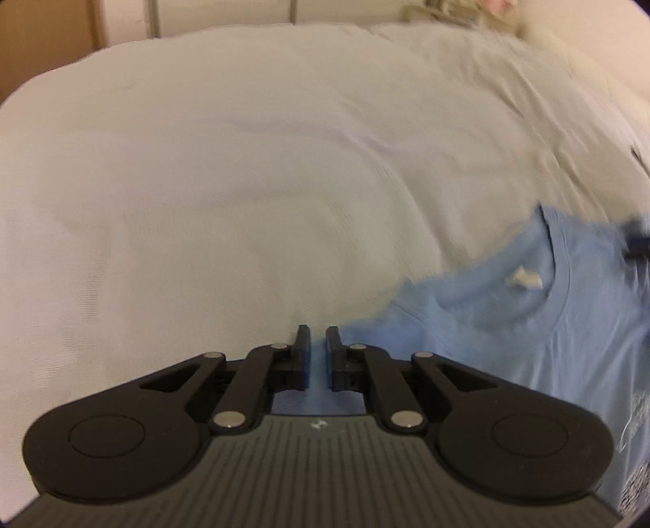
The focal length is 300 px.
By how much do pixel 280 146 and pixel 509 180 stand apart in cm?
24.3

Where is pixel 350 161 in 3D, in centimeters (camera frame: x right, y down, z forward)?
(2.8, -9.1, 25.7)

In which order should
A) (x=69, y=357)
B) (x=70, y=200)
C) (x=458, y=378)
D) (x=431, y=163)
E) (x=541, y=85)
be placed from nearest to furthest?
1. (x=458, y=378)
2. (x=69, y=357)
3. (x=70, y=200)
4. (x=431, y=163)
5. (x=541, y=85)

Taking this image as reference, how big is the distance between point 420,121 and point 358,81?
0.125 metres

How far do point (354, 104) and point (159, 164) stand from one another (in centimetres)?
23.1

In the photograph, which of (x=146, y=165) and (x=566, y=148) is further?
(x=566, y=148)

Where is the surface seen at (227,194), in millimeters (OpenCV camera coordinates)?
(-69, -53, 219)

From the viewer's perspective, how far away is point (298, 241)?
19.9 cm

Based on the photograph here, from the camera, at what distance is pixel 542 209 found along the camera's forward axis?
24.5cm

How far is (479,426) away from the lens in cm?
5.3

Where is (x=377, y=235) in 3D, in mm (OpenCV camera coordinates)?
(41, -20, 210)

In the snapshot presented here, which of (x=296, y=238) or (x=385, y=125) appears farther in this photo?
(x=385, y=125)

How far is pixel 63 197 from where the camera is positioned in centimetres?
20.0

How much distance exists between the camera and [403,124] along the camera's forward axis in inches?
12.33

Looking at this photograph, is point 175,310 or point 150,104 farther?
point 150,104

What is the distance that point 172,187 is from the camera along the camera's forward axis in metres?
0.219

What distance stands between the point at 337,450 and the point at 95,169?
30.5 centimetres

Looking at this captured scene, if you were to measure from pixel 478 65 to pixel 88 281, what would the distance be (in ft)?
2.294

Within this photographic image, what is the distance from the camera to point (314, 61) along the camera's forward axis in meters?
0.421

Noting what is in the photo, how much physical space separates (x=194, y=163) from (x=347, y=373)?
0.725 ft

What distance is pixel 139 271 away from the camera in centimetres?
17.2

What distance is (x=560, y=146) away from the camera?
1.087ft

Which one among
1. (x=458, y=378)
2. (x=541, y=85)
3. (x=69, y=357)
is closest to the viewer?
(x=458, y=378)
